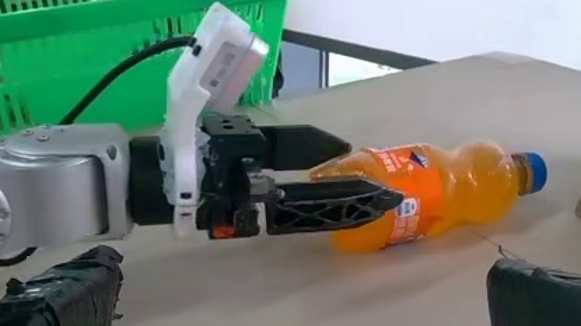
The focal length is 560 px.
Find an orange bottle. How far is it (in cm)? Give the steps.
Pixel: (469, 185)
Edges: (422, 145), (443, 230)
Apparent size = sqrt((443 - 422)^2 + (230 - 145)^2) = 88 px
Real size: about 5.6 cm
Depth = focal length * real size / apparent size = 560 * 5.6 / 88 = 35.6 cm
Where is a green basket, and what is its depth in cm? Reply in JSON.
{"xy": [3, 48], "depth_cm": 46.9}
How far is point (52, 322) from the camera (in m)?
0.07
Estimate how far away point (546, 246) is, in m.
0.34
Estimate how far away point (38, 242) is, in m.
0.26
